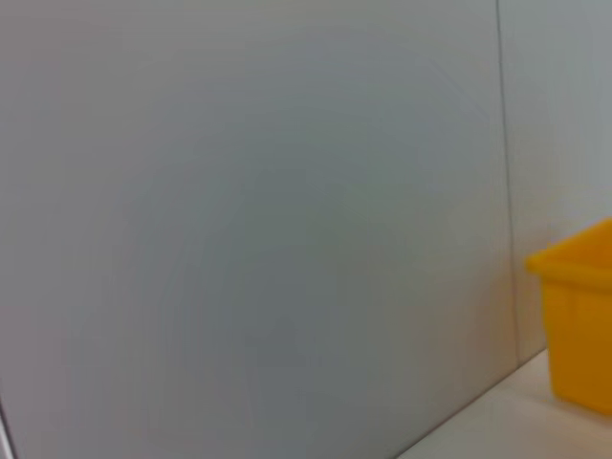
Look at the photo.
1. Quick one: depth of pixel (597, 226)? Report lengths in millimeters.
488 mm
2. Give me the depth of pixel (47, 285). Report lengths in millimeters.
261 mm
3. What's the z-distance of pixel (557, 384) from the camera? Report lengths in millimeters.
467 mm
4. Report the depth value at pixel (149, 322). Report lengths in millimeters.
294 mm
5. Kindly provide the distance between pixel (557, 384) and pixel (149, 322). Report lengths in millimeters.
338 mm
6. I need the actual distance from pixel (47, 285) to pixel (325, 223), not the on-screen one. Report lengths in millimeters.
165 mm
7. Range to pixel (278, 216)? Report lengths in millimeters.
337 mm
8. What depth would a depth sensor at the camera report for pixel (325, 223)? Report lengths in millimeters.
360 mm
